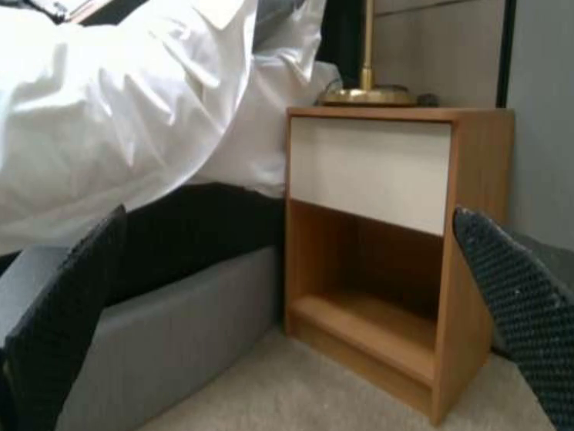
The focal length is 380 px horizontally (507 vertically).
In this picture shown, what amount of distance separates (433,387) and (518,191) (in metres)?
0.394

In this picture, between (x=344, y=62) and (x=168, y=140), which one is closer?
(x=168, y=140)

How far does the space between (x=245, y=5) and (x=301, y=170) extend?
299mm

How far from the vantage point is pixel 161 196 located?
0.585m

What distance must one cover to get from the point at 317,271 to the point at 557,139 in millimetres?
545

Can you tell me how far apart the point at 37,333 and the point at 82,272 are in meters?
0.019

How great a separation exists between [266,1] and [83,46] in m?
0.407

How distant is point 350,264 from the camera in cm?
106.4

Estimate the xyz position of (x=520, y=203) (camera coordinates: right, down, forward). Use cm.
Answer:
(50.6, -2.0, 85.6)

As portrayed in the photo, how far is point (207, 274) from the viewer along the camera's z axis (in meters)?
0.749

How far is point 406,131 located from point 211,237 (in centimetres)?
39.4

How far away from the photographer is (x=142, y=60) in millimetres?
560

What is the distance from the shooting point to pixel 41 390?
77 millimetres

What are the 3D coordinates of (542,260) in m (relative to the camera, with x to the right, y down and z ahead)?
(0.060, 0.008, 0.094)

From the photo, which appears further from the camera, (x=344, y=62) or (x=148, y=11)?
(x=344, y=62)

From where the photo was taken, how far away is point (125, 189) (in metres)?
0.545

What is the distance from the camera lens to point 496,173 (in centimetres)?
78.0

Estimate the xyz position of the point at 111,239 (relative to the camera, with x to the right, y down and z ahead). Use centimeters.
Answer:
(-5.2, 0.5, 10.8)

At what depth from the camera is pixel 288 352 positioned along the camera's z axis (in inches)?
34.81

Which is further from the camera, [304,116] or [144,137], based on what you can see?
[304,116]

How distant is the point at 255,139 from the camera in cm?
79.0
